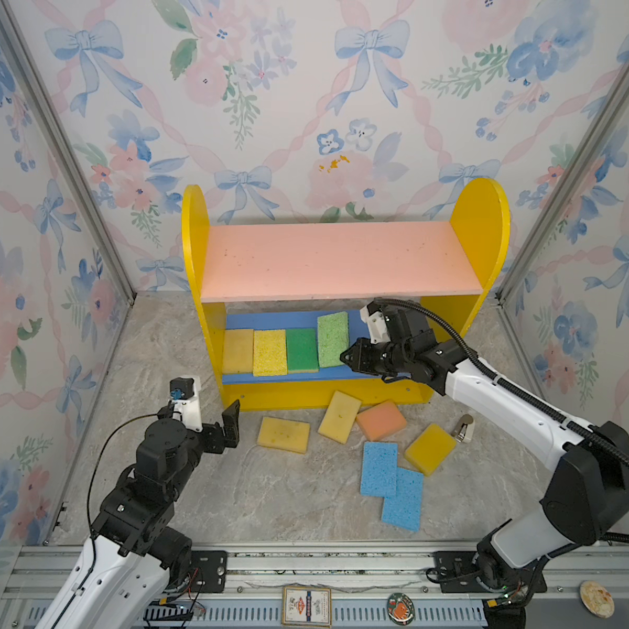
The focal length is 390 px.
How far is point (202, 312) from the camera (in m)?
0.685
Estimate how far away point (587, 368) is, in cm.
92.4
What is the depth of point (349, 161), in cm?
94.4
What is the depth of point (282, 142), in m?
0.913
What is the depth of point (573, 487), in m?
0.440
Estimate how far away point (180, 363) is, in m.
1.068
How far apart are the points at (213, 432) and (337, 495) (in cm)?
35.9
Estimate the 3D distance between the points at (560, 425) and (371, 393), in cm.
53.6
